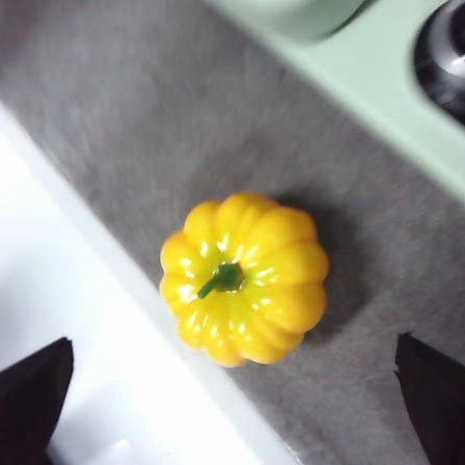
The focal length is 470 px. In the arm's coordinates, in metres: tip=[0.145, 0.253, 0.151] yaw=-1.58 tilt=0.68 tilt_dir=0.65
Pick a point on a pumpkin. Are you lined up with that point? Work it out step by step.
Pumpkin: at (245, 279)
Where the gripper would land if it went straight down: (346, 333)
Offset right in the image ~ -0.032 m
Offset up in the image ~ 0.024 m
Image right, in the arm's axes = (cos(yaw), sin(yaw)) = (cos(-1.58), sin(-1.58)) = (-0.009, -1.000)
Image up, in the arm's axes = (-sin(yaw), cos(yaw)) = (1.000, -0.009)
Move = offset right * image right + offset up * image up = -0.032 * (-0.009, -1.000) + 0.024 * (1.000, -0.009) = (0.024, 0.032) m
Target = tip + move = (0.145, 0.253) + (0.024, 0.032) = (0.169, 0.285) m
Length of the move = sqrt(0.024**2 + 0.032**2) = 0.040 m
Lined up (within 0.02 m)? 0.040 >= 0.02, so no
